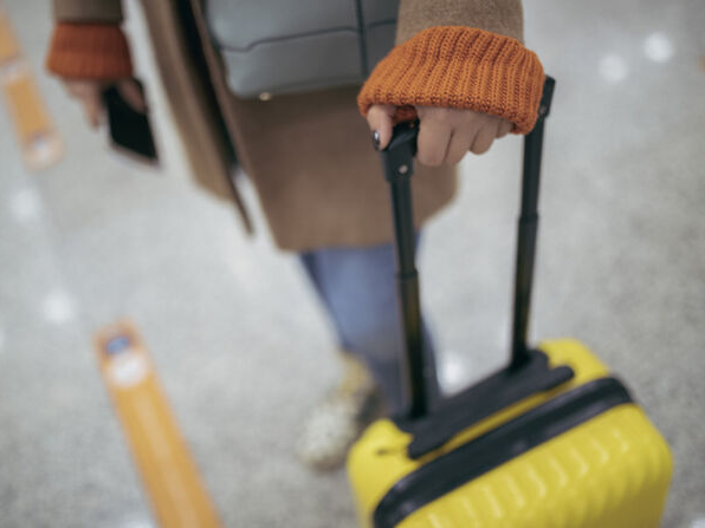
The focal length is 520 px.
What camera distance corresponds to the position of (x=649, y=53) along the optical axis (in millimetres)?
2151

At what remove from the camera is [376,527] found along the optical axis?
27.2 inches

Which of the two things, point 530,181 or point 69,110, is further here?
point 69,110

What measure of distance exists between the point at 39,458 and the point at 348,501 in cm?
85

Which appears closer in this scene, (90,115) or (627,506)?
(627,506)

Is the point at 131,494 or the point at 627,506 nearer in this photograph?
the point at 627,506

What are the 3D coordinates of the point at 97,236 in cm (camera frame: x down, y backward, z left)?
(-11, -199, 99)

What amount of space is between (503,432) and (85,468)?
3.79 feet

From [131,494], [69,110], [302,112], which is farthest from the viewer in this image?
[69,110]

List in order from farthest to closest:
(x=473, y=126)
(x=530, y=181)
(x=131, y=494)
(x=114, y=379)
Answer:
(x=114, y=379)
(x=131, y=494)
(x=530, y=181)
(x=473, y=126)

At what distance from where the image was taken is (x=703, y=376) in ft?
4.13

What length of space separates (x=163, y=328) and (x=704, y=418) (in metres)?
1.47

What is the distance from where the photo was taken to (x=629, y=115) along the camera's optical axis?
1.95 meters

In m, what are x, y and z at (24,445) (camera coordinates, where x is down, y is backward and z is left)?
(0.50, -1.42, 0.91)

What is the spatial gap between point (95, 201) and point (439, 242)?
1.43m

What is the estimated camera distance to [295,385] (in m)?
1.44

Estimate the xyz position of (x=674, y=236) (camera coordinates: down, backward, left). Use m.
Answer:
(-0.08, -1.57, -0.95)

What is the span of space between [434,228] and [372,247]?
0.88 metres

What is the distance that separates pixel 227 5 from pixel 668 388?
1.25 meters

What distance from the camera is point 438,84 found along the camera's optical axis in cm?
48

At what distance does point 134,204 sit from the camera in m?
2.10

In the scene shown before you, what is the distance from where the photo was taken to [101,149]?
241 cm

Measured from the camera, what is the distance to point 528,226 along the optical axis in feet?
2.18
